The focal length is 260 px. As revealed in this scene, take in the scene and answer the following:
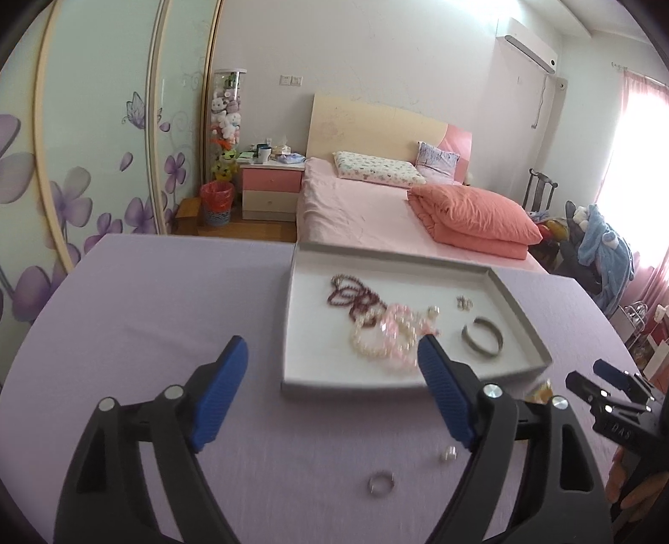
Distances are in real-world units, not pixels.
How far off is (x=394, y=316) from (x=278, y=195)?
5.735 feet

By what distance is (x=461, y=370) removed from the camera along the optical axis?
8.1cm

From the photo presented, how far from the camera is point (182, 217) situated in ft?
4.730

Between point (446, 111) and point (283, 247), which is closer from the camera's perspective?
point (283, 247)

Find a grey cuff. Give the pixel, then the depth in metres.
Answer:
(482, 340), 0.296 metres

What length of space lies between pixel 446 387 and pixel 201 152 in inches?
89.97

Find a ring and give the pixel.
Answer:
[380, 484]

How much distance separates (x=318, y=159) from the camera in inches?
76.67

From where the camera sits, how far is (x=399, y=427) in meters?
0.196

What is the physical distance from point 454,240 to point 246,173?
57.25 inches

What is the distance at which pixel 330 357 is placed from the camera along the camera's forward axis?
248mm

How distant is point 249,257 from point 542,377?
17.83 inches

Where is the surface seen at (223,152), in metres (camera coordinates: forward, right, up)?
(1.735, -0.854, 0.918)

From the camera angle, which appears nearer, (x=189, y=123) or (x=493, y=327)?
(x=493, y=327)

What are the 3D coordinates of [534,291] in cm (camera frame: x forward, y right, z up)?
(42.8, 42.1, -4.1)

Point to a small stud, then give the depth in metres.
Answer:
(448, 453), 0.172 metres

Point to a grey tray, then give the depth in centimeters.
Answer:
(517, 312), 31.4 centimeters

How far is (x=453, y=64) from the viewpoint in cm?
159.1

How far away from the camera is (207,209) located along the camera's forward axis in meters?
1.691

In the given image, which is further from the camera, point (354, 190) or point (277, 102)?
point (277, 102)

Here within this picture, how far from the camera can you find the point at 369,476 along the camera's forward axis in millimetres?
158
